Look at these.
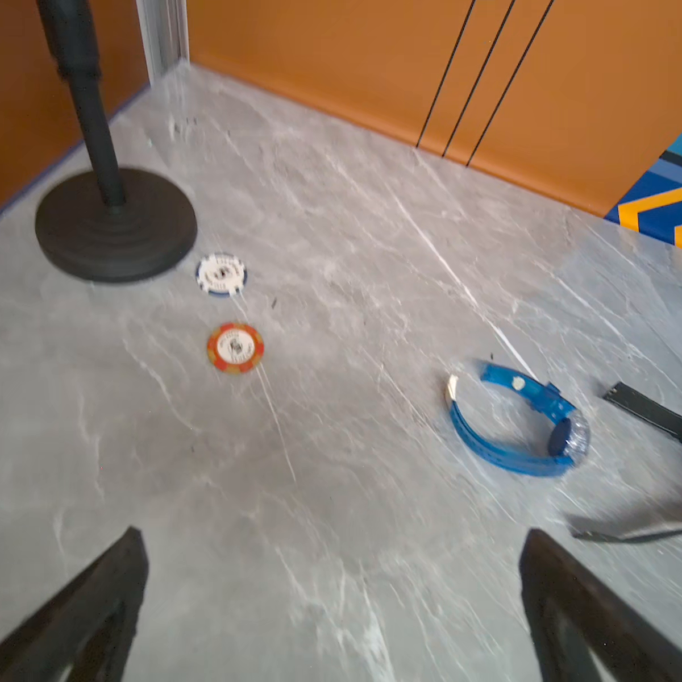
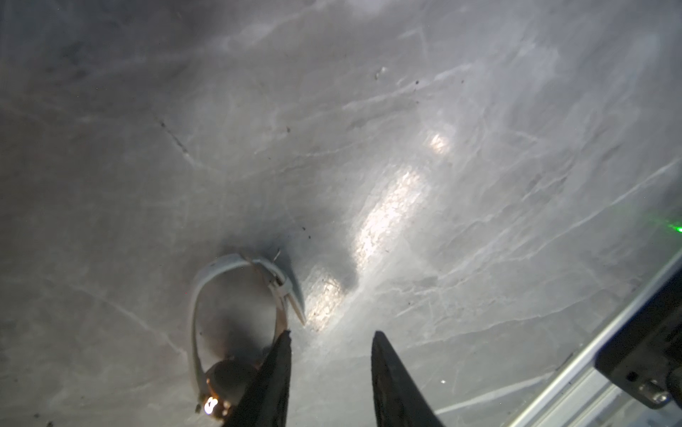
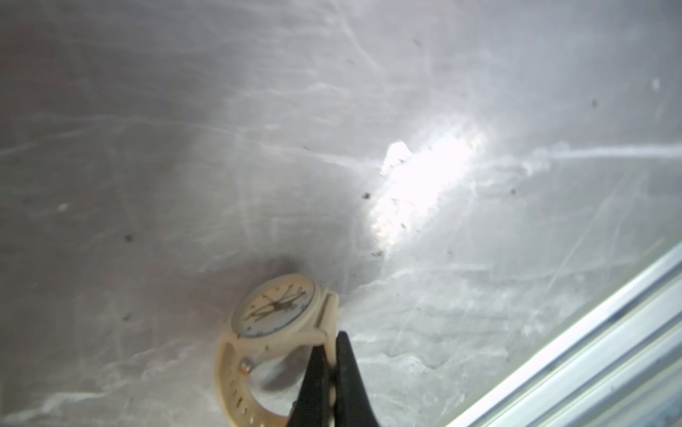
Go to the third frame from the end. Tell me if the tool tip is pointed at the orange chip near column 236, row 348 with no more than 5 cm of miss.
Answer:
No.
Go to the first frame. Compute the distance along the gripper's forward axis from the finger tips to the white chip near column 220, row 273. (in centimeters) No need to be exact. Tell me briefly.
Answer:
The white chip near column 220, row 273: 24 cm.
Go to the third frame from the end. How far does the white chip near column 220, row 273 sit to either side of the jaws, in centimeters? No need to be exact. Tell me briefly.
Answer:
Should be 9 cm left.
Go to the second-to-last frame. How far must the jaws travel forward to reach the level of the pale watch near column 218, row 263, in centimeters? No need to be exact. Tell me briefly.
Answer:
2 cm ahead.
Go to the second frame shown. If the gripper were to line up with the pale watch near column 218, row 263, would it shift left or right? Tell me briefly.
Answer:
Left, I think.
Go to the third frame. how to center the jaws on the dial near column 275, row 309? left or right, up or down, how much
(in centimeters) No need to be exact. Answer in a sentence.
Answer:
Adjust 2 cm left and 1 cm up.
